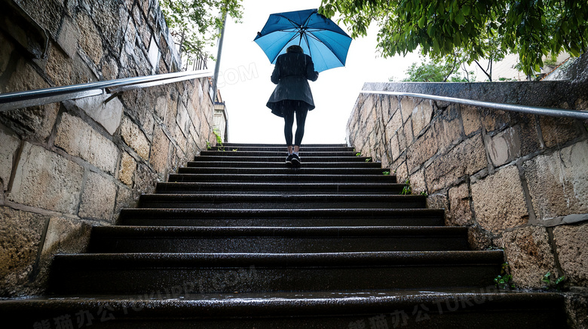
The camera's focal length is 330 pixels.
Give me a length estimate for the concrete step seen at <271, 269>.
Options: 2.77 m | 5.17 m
2.77 m
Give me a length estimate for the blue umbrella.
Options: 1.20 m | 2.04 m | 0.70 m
1.20 m
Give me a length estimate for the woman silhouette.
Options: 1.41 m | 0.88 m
1.41 m
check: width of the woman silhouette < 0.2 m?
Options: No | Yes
No
